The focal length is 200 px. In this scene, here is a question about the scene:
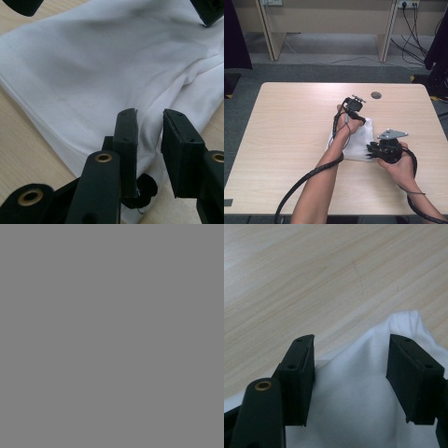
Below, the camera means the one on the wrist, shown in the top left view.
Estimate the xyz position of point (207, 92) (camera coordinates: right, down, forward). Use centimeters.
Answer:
(7.5, -1.6, 15.2)

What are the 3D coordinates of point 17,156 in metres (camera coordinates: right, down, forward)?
(-0.065, 0.031, 0.146)

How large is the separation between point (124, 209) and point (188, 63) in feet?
0.423

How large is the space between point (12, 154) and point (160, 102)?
11.0 cm

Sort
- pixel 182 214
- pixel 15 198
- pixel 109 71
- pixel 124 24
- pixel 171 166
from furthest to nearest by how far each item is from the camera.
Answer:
pixel 124 24
pixel 109 71
pixel 182 214
pixel 171 166
pixel 15 198

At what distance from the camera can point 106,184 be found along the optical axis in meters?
0.058

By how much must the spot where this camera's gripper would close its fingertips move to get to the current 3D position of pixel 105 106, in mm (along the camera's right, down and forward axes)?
(-24, -13, 44)

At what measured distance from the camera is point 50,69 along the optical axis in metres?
0.181

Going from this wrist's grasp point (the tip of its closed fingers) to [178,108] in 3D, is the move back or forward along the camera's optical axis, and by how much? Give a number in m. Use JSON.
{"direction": "forward", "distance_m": 0.033}

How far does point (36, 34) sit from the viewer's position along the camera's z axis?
20.0 cm

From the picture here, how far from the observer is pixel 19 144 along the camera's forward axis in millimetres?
151

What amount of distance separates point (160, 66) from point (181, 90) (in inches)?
1.11

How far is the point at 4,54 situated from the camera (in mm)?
191

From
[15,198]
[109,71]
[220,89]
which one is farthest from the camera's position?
[109,71]

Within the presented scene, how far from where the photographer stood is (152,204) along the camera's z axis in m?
0.105

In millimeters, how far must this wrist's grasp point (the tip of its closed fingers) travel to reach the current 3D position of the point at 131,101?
46

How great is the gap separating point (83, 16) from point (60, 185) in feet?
0.564

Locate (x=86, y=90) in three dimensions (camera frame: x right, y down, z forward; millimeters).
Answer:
(-20, -18, 168)

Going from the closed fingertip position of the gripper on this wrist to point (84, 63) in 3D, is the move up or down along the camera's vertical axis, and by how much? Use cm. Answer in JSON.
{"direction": "up", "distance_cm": 5.2}

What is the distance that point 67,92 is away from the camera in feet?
0.551

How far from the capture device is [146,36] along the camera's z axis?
0.635ft

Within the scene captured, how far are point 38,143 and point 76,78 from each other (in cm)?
6.1

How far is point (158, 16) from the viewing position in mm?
209

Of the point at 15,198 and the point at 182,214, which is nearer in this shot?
the point at 15,198

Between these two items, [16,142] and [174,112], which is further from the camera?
[16,142]

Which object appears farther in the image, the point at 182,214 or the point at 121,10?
the point at 121,10

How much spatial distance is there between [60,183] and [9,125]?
6.7 centimetres
